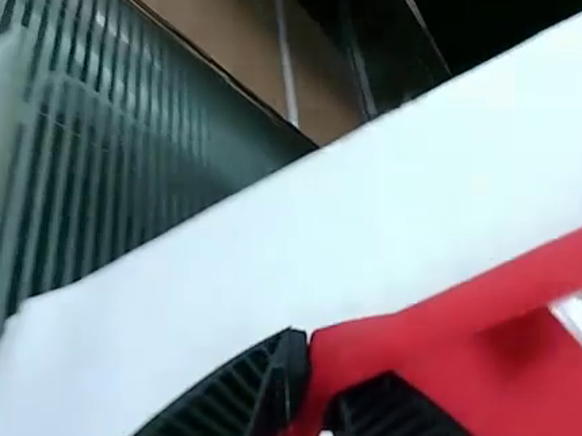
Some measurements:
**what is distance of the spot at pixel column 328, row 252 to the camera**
13.1 inches

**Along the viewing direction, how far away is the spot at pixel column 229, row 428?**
3.9 inches

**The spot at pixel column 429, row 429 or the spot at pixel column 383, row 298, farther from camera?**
the spot at pixel column 383, row 298

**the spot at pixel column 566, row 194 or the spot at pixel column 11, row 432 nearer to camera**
the spot at pixel column 566, row 194

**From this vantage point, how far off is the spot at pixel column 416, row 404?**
4.1 inches

